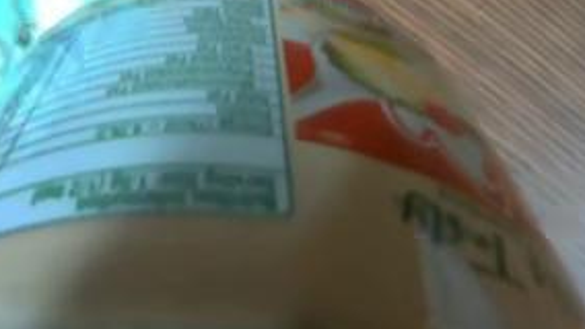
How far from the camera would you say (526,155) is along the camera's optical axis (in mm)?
217

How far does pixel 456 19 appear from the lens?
0.200 m

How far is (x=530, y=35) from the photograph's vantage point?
203mm

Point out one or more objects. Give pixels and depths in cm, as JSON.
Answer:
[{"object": "jar", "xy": [217, 225], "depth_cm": 4.9}]

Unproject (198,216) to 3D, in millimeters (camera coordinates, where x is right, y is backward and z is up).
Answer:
(-7, -49, -4)

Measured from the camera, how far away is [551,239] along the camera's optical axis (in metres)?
0.229

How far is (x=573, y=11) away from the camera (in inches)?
7.89

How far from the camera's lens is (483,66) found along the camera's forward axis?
206 mm

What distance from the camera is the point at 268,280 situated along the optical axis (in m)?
0.046

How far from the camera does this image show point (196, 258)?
0.153ft
